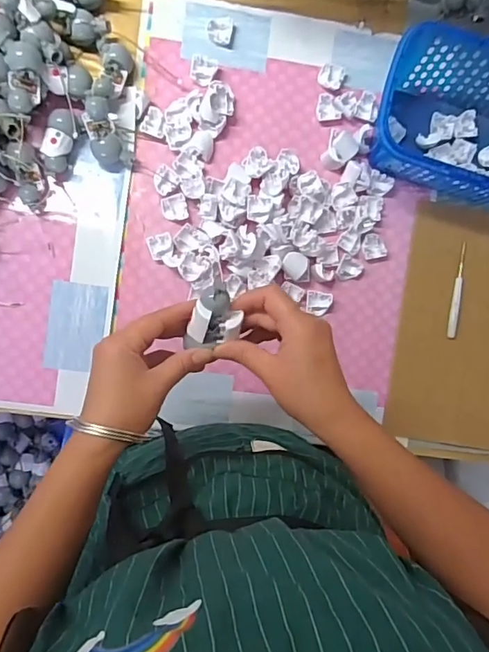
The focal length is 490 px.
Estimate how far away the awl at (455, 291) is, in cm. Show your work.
Edge pixels: (465, 242), (451, 339)
Physical span ~ 13.0 cm
Apparent span = sqrt((465 - 451)**2 + (339 - 242)**2) = 98 px
Depth = focal length * physical span / apparent span = 490 * 13.0 / 98 = 65.0 cm
